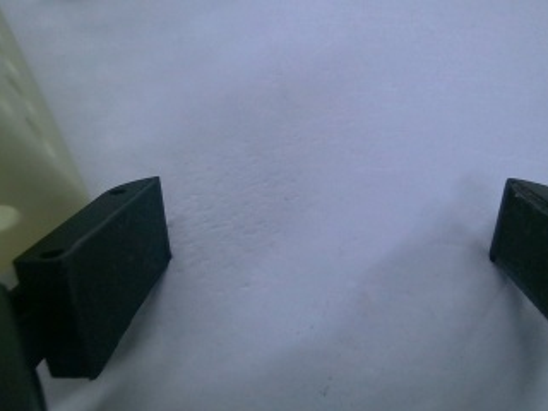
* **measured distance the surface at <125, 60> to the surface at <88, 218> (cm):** 8.0
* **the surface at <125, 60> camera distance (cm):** 13.2
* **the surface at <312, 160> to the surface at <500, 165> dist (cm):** 5.7
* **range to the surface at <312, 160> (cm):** 11.1
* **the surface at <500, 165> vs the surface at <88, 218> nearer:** surface at <88, 218>
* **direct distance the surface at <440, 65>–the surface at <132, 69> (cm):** 10.6
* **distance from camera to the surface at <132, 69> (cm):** 13.0
